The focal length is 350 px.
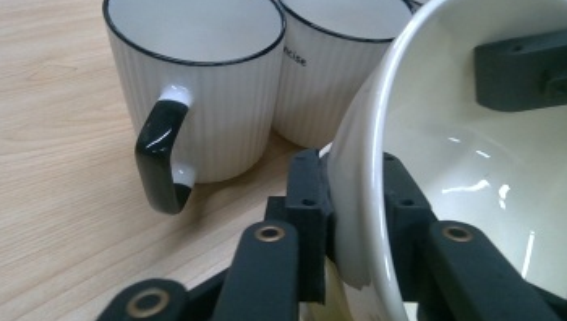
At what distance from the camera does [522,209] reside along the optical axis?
156 millimetres

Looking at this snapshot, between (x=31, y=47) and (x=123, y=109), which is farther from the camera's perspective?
(x=31, y=47)

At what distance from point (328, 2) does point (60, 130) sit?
0.196 metres

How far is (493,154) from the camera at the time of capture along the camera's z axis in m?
0.151

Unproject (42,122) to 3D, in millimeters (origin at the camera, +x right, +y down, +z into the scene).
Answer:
(-156, -25, 237)

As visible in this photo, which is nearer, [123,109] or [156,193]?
[156,193]

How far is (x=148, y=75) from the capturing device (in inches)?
6.14

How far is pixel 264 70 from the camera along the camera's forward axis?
169 millimetres

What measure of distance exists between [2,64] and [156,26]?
0.146m

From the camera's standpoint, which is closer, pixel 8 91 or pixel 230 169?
pixel 230 169

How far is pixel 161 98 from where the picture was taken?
0.155 metres

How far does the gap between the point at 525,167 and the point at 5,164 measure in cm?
27.9

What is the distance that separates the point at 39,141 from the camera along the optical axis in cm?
22.8

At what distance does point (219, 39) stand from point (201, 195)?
3.80 inches

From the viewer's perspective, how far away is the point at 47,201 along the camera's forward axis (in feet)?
0.668

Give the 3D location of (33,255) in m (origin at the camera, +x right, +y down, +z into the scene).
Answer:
(-0.126, 0.048, 0.185)

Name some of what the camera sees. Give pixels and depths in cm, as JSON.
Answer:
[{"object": "cream bowl", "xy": [530, 200], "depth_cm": 15.5}, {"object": "dark handle", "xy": [161, 154], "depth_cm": 13.9}]

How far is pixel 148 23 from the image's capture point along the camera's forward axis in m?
0.196
